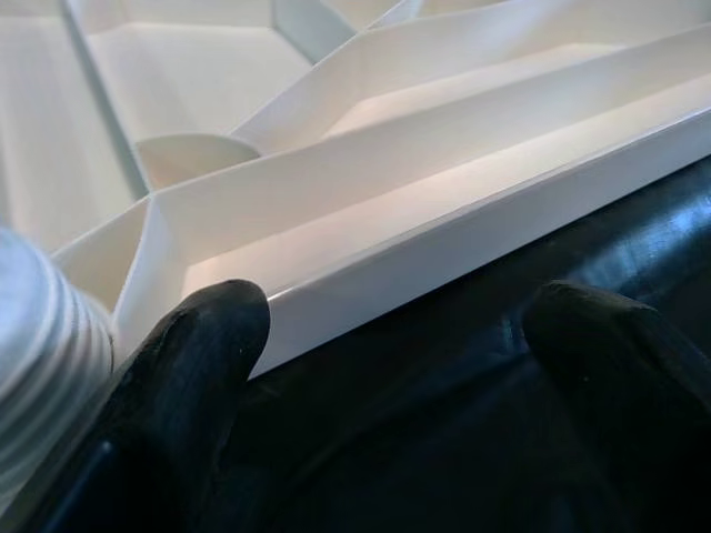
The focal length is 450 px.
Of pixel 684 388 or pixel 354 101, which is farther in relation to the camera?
pixel 354 101

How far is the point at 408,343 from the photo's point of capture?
0.15 m

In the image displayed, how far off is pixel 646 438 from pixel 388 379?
8.1 cm

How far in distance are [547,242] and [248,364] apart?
13.7cm

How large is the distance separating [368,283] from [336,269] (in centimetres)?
1.2

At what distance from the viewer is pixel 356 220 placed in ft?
0.63

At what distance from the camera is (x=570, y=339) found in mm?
86

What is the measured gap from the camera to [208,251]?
15.2 centimetres

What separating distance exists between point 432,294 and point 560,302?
3.04 inches

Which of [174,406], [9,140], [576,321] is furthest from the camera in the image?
[9,140]

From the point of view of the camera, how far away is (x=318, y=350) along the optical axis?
141 millimetres

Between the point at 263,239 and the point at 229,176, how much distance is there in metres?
0.03

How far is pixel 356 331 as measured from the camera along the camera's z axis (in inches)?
5.76

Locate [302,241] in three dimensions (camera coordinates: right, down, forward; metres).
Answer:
(-0.023, -0.010, 0.183)

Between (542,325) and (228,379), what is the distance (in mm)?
64

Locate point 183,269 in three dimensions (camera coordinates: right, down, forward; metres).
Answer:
(-0.057, 0.001, 0.145)

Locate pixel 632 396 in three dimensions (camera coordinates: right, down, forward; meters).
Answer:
(0.042, 0.020, 0.070)

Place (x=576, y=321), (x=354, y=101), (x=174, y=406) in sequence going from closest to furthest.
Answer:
1. (x=174, y=406)
2. (x=576, y=321)
3. (x=354, y=101)

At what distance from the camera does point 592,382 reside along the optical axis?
7.9 cm

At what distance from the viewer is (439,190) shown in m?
0.20

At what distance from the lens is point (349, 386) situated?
0.450 feet

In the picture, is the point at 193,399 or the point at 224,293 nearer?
the point at 193,399

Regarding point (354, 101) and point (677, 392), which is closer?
point (677, 392)
